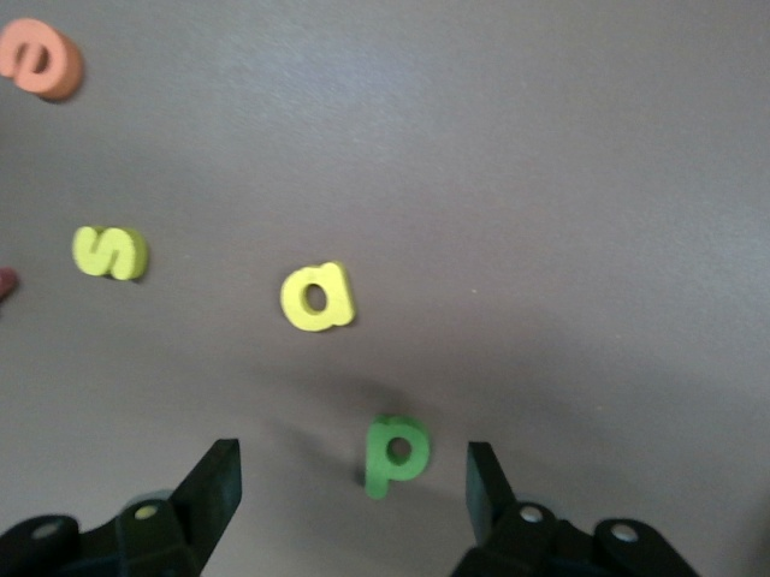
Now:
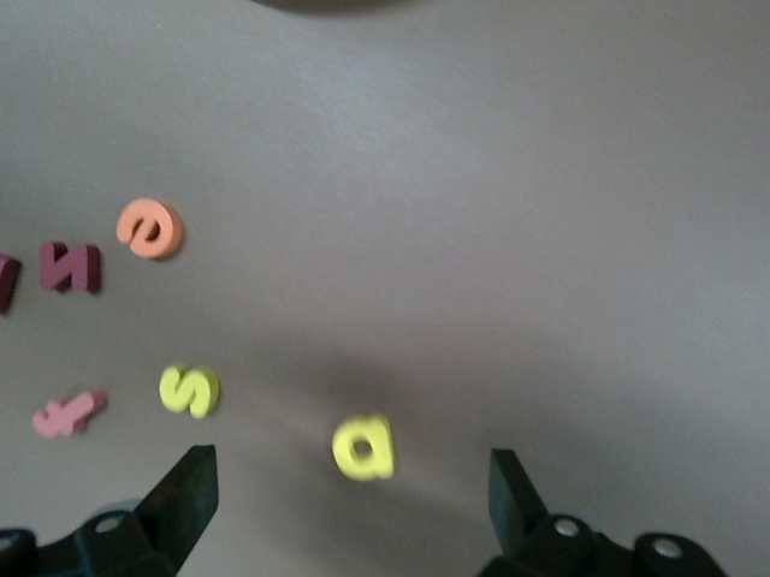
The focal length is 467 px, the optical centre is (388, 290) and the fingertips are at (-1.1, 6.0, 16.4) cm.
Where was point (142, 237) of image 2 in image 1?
[28, 69]
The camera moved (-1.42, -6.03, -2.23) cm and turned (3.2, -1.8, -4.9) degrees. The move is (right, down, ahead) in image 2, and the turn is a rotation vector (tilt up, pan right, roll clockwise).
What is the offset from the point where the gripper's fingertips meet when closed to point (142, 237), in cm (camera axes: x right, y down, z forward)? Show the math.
Match in image 1: (28, 69)
Lens distortion: small
Corrected for the turn = (28, 69) rotated by (-3.2, 1.8, 4.9) degrees = (78, 77)
Parallax in y = 77 − 237 = -160 px
Pixels from centre = 77 − 290 = -213 px
Depth = (focal length × move down − pixels from centre × move ahead) / parallax = (467 × (-6.03) − (-213) × (-2.23)) / (-160) = (-2816.01 − 474.99) / (-160) = -3291 / (-160) = 20.6 cm
Right of the camera = (x − centre x) × depth / focal length = (142 − 388) × 20.6 / 467 = -10.9 cm
Down from the camera = (y − centre y) × depth / focal length = (237 − 290) × 20.6 / 467 = -2.3 cm
From the fingertips = (right, down, depth) − fingertips = (-10.9, -2.3, 20.6) − (-1.1, 6.0, 16.4) = (-9.8, -8.3, 4.2) cm
Between the fingers? no
